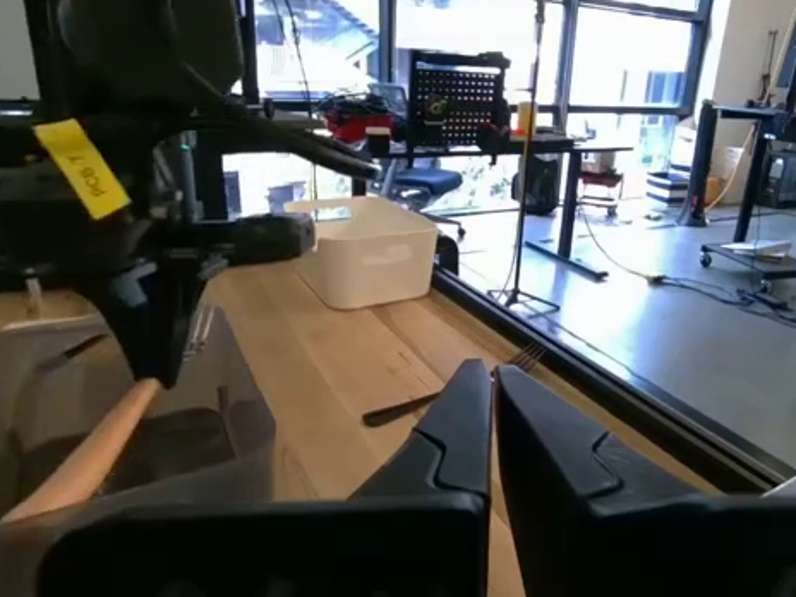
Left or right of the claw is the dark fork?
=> Left.
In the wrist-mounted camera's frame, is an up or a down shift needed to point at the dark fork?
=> Down.
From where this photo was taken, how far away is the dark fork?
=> 41.7 centimeters.
